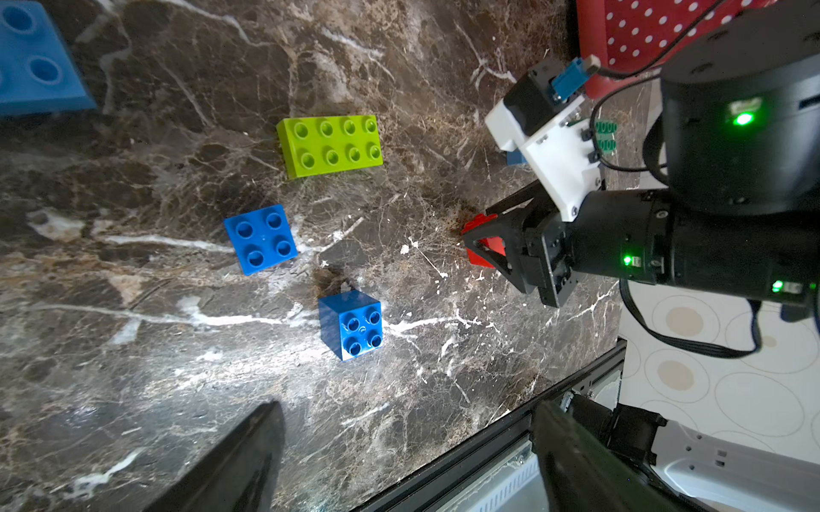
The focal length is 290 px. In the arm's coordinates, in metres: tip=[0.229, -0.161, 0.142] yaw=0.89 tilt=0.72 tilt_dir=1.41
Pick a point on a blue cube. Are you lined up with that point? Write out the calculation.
Blue cube: at (351, 310)
Spot straight below the gripper: (289, 311)
Offset right in the image ≈ 0.029 m
Offset up in the image ≈ 0.005 m
Image right, in the arm's axes = (cos(yaw), sin(yaw)) = (cos(0.89), sin(0.89)) = (0.629, 0.777)
Image up, in the arm's axes = (-sin(yaw), cos(yaw)) = (-0.777, 0.629)
Move = offset right × image right + offset up × image up = 0.029 × (0.629, 0.777) + 0.005 × (-0.777, 0.629) = (0.014, 0.026) m
Goal = tip + move = (0.229, -0.161) + (0.014, 0.026) = (0.243, -0.135) m
Distance to move = √(0.014² + 0.026²) = 0.030 m
Lined up (within 0.02 m)? 0.030 ≥ 0.02, so no
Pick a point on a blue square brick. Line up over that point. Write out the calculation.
Blue square brick: at (260, 235)
Spot straight below the gripper: (289, 311)
Offset right in the image ≈ -0.019 m
Offset up in the image ≈ 0.053 m
Image right, in the arm's axes = (cos(yaw), sin(yaw)) = (cos(0.89), sin(0.89)) = (0.629, 0.777)
Image up, in the arm's axes = (-sin(yaw), cos(yaw)) = (-0.777, 0.629)
Move = offset right × image right + offset up × image up = -0.019 × (0.629, 0.777) + 0.053 × (-0.777, 0.629) = (-0.053, 0.019) m
Goal = tip + move = (0.229, -0.161) + (-0.053, 0.019) = (0.176, -0.142) m
Distance to move = √((-0.053)² + 0.019²) = 0.056 m
Lined up to begin with (within 0.02 m)? 0.056 ≥ 0.02, so no
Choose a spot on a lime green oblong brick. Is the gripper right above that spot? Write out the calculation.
Lime green oblong brick: at (326, 144)
Spot straight below the gripper: (289, 311)
Offset right in the image ≈ 0.022 m
Offset up in the image ≈ 0.105 m
Image right, in the arm's axes = (cos(yaw), sin(yaw)) = (cos(0.89), sin(0.89)) = (0.629, 0.777)
Image up, in the arm's axes = (-sin(yaw), cos(yaw)) = (-0.777, 0.629)
Move = offset right × image right + offset up × image up = 0.022 × (0.629, 0.777) + 0.105 × (-0.777, 0.629) = (-0.068, 0.083) m
Goal = tip + move = (0.229, -0.161) + (-0.068, 0.083) = (0.161, -0.078) m
Distance to move = √((-0.068)² + 0.083²) = 0.107 m
Lined up (within 0.02 m)? 0.107 ≥ 0.02, so no
